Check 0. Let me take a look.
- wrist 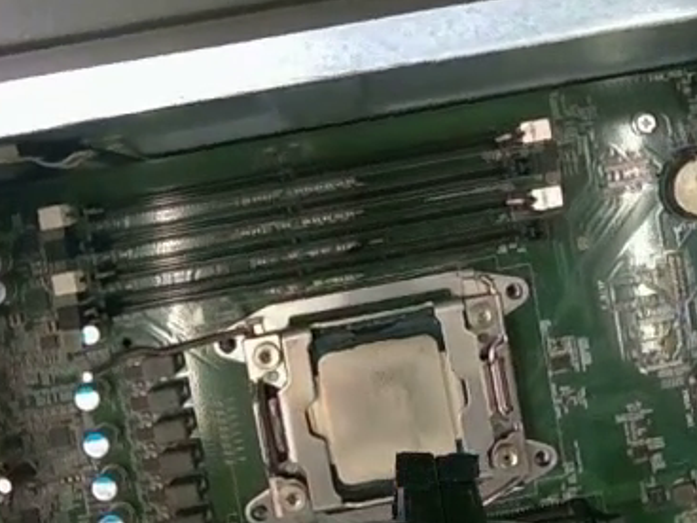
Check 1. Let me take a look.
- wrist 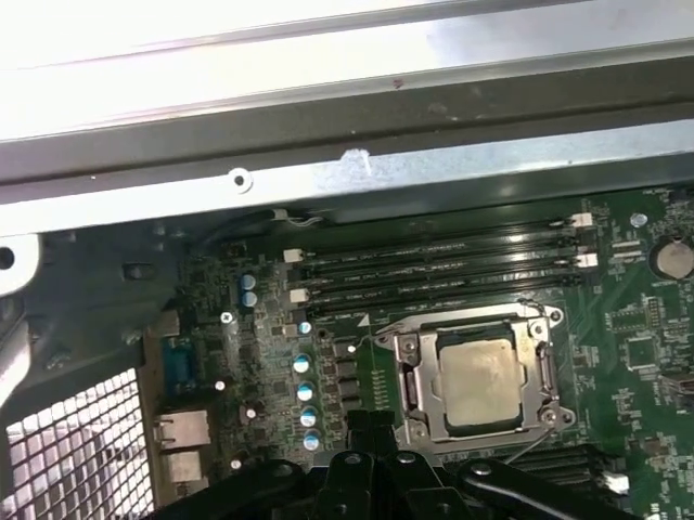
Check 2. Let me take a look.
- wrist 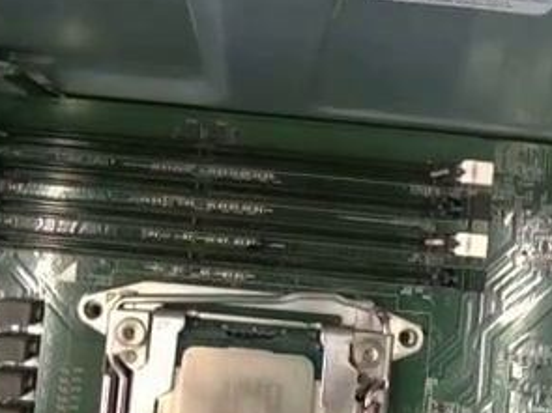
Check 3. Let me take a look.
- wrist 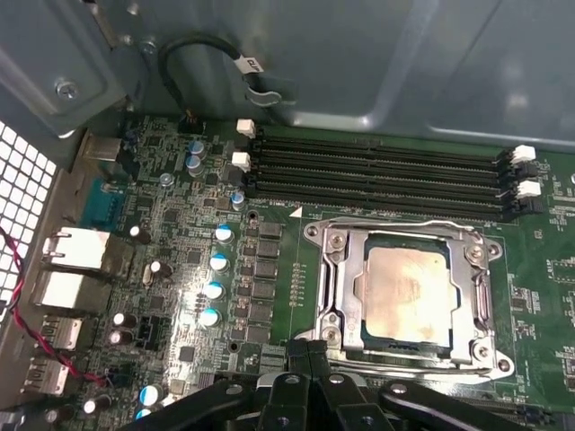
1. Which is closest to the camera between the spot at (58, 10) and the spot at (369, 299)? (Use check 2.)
the spot at (58, 10)
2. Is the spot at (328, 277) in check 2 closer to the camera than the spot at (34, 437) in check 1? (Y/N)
N
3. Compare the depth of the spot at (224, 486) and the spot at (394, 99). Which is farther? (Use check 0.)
the spot at (224, 486)
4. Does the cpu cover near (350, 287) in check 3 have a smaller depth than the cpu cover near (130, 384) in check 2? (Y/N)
Y
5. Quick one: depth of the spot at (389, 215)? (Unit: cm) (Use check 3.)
about 18.8 cm
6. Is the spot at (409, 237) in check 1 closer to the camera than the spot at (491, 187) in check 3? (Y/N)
N
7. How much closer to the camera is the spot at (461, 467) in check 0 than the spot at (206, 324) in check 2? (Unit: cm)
6.8 cm
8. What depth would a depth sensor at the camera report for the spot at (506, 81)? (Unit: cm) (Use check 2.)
about 17.1 cm
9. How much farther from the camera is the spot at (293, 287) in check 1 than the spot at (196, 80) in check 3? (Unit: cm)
3.7 cm
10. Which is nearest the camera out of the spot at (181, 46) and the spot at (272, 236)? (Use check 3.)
the spot at (181, 46)
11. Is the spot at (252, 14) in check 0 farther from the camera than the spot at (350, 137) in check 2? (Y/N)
N
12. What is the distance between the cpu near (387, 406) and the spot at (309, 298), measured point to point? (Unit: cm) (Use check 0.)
about 4.2 cm
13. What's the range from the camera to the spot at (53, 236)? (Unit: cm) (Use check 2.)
about 21.9 cm
